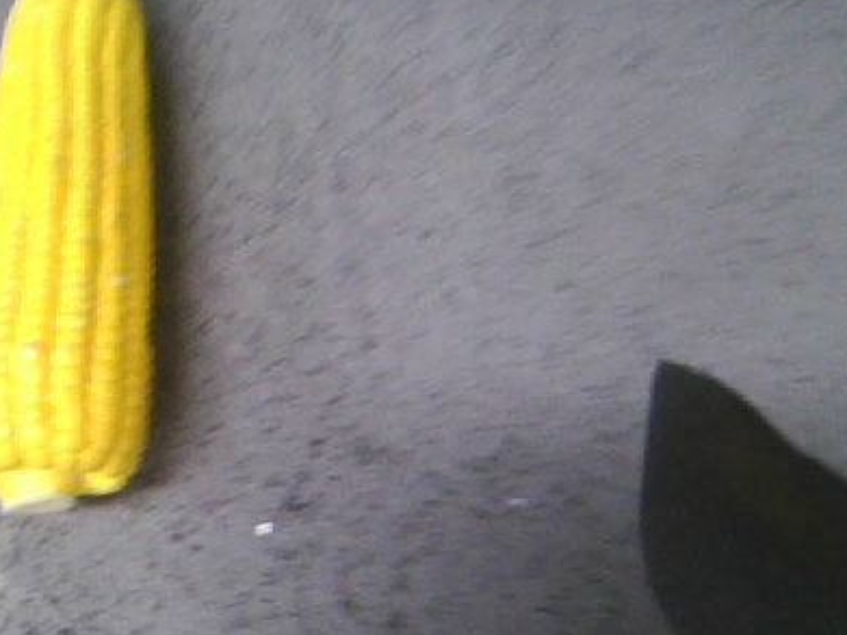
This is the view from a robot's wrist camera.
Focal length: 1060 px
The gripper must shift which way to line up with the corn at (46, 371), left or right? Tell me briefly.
The corn? left.
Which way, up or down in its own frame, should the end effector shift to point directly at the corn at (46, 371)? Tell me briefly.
You'd move down.
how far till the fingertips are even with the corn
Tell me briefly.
Around 12.1 centimeters to go.
